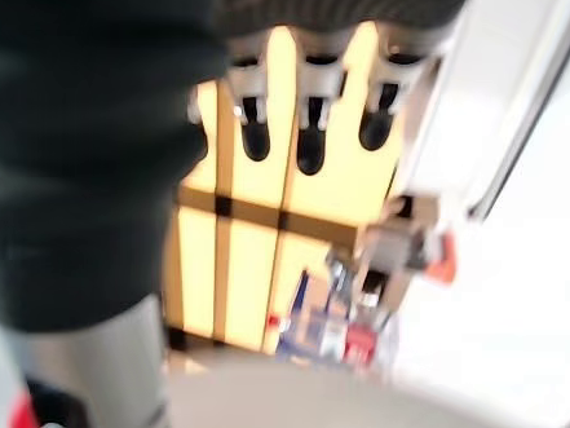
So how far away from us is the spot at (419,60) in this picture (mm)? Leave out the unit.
134

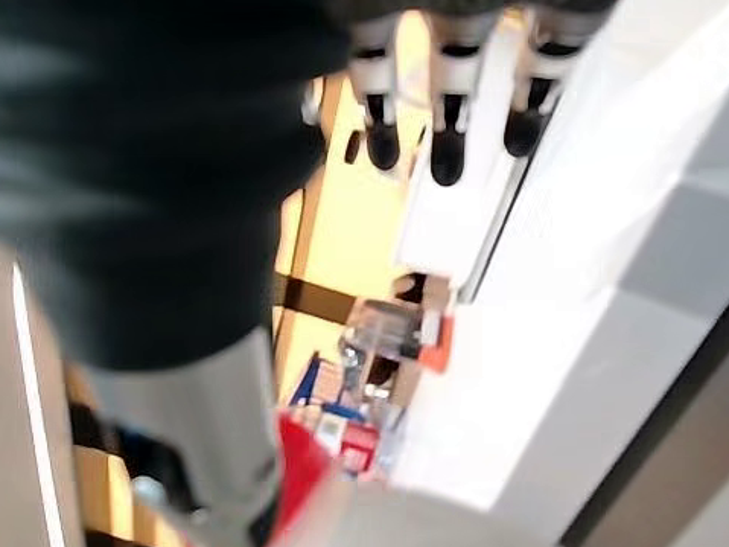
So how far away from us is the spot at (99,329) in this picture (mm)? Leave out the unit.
68

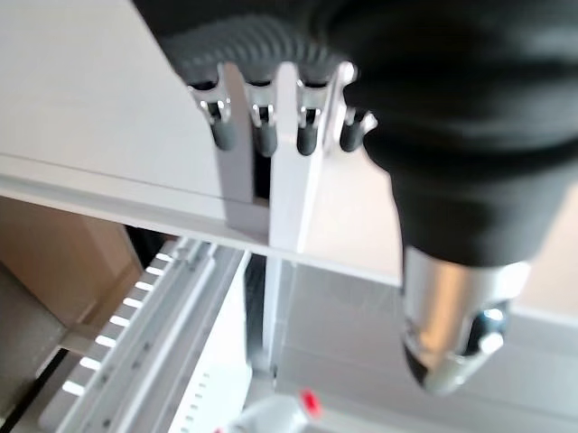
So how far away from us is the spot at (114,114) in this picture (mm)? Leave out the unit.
341

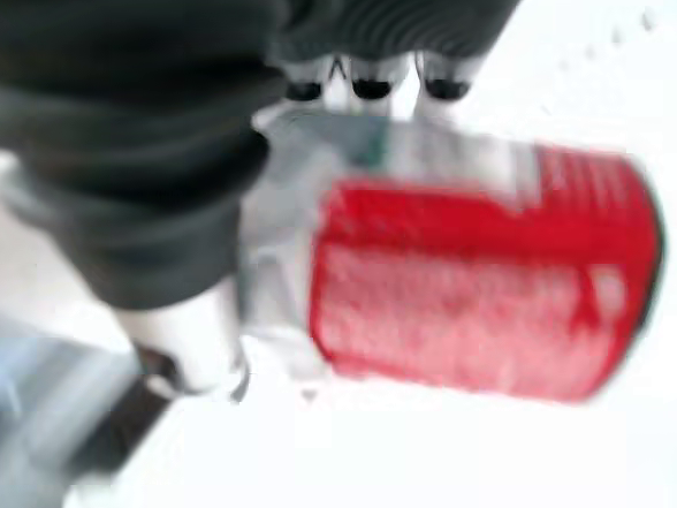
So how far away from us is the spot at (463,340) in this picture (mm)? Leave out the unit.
84

